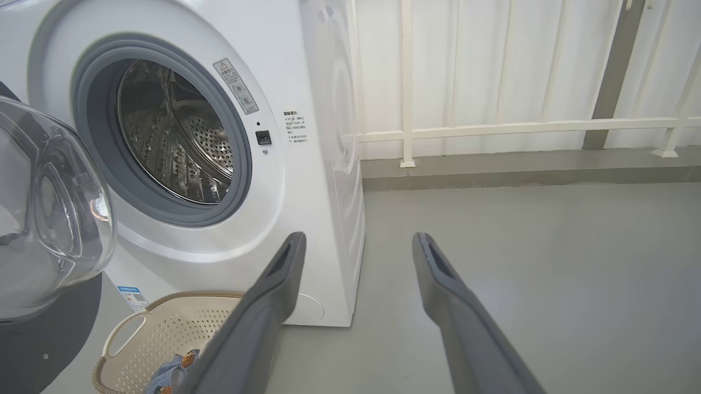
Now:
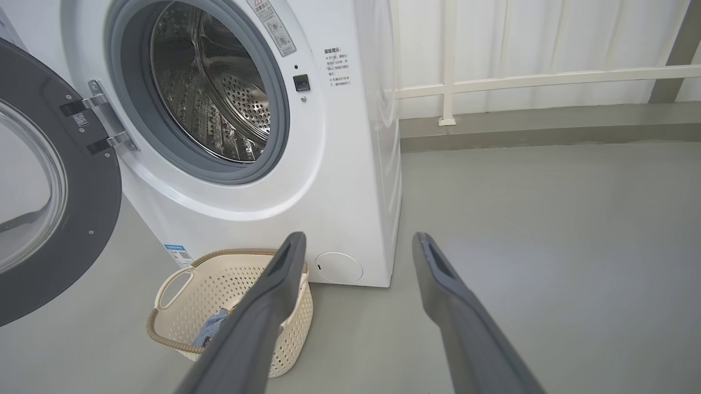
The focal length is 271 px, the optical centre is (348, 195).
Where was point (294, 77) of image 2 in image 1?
[257, 132]
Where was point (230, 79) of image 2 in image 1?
[198, 121]
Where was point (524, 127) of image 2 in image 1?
[476, 170]
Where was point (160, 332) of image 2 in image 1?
[106, 383]
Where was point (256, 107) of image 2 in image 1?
[223, 148]
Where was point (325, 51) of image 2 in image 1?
[284, 113]
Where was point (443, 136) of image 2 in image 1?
[404, 177]
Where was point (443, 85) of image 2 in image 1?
[403, 132]
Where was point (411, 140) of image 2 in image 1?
[373, 180]
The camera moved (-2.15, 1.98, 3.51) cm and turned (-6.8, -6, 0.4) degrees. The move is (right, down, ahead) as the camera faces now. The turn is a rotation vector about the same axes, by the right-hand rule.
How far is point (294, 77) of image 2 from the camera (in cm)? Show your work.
Match in image 1: (257, 132)
Lens distortion: small
Without the rotation = (257, 132) rotated by (6.8, 6, -0.4) degrees = (285, 100)
Parallax in y = 100 - 77 = 23 px
Pixels from centre = 100 - 195 = -95 px
Depth = (focal length × move down - pixels from centre × move ahead) / parallax = (271 × 1.98 - (-95) × 3.51) / 23 = (536.58 - (-333.45)) / 23 = 870.03 / 23 = 37.8 cm
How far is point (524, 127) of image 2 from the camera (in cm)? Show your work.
Match in image 1: (476, 170)
Lens distortion: small
Without the rotation = (476, 170) rotated by (6.8, 6, -0.4) degrees = (515, 133)
Parallax in x = 515 - 524 = -9 px, too small to triangulate
Depth ≈ 102.2 cm
